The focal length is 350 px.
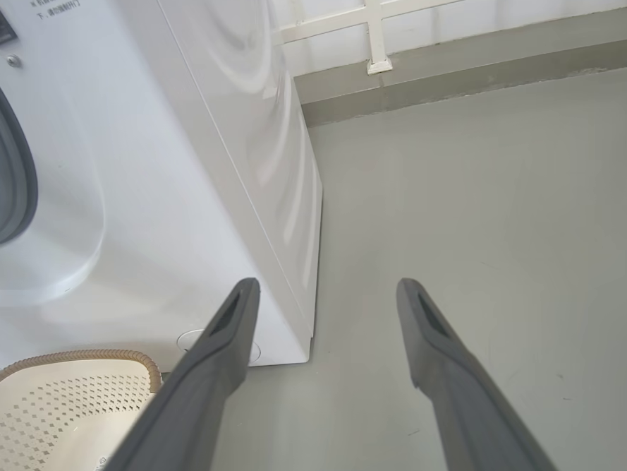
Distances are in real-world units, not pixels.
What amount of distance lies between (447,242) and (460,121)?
0.392 m

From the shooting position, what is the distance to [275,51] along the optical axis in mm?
495

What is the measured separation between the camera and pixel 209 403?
0.067 metres

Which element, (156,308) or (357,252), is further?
(357,252)

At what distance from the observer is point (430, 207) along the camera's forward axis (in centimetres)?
64.2

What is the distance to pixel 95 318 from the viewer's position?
1.335ft

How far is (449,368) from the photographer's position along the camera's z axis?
0.070m

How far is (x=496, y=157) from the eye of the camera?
0.696 m

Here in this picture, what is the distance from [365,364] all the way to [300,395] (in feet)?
0.311

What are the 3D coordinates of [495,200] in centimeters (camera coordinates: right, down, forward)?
(32.6, -6.2, 61.4)

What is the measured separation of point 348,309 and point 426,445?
205 millimetres

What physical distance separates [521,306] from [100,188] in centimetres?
50.9

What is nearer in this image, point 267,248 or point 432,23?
point 267,248

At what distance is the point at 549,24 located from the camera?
0.920 meters

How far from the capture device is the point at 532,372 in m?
0.407

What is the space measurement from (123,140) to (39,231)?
180mm

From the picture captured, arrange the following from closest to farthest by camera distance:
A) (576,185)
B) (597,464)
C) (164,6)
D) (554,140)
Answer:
(164,6), (597,464), (576,185), (554,140)

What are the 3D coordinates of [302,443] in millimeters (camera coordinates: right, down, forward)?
(-14, 250, 418)

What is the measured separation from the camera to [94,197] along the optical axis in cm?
28.4

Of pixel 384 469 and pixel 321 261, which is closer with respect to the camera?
pixel 384 469

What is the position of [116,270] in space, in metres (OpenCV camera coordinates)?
(-0.193, 0.034, 0.338)

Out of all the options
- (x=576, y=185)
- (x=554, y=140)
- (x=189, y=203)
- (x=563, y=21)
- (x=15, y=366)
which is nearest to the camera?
(x=189, y=203)

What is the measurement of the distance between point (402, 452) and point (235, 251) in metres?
0.294
